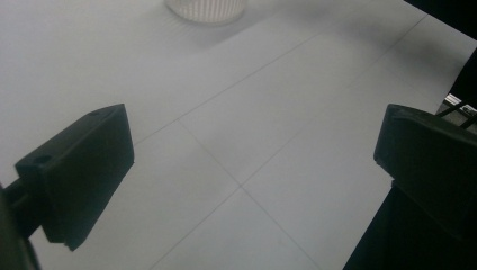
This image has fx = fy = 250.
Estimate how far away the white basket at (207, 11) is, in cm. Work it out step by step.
Actual span: about 9.4 cm
Edges: (174, 11), (242, 11)
Span in pixels = 242 - 174 = 68 px
Distance from the camera = focal length * actual span / span in pixels = 250 * 9.4 / 68 = 34.6 cm
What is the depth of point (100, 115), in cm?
7.5
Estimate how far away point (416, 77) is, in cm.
37.4
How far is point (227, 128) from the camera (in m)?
0.25
